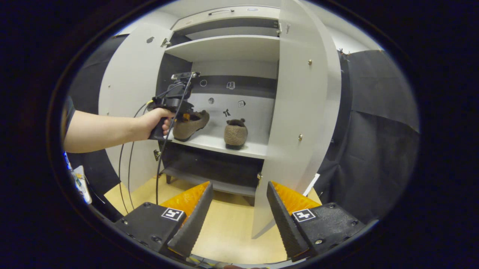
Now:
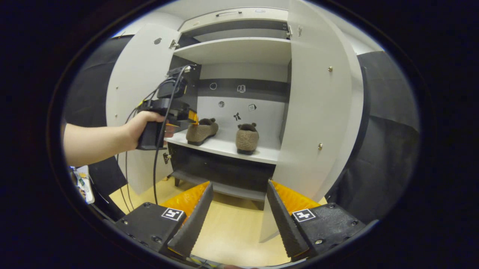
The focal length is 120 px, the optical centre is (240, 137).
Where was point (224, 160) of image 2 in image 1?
[214, 156]
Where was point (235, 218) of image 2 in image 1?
[227, 214]
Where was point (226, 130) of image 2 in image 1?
[215, 126]
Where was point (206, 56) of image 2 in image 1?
[196, 53]
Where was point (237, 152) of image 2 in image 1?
[226, 148]
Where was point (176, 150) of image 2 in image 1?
[166, 147]
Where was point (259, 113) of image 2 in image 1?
[247, 109]
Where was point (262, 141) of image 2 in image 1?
[251, 136]
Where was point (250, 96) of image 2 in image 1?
[239, 92]
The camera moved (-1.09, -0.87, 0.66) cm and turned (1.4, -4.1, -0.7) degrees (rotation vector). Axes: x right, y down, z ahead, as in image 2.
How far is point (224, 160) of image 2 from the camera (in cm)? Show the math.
Match in image 1: (214, 156)
Lens distortion: small
Without the rotation = (214, 156) rotated by (-1.4, 4.1, 0.7) degrees = (223, 158)
Disparity in y = 158 - 160 = -2 px, too small to triangulate
Depth by eye ≈ 68.6 cm
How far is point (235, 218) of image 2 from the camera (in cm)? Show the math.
Match in image 1: (227, 214)
Lens distortion: too large to triangulate
Depth by eye ≈ 39.9 cm
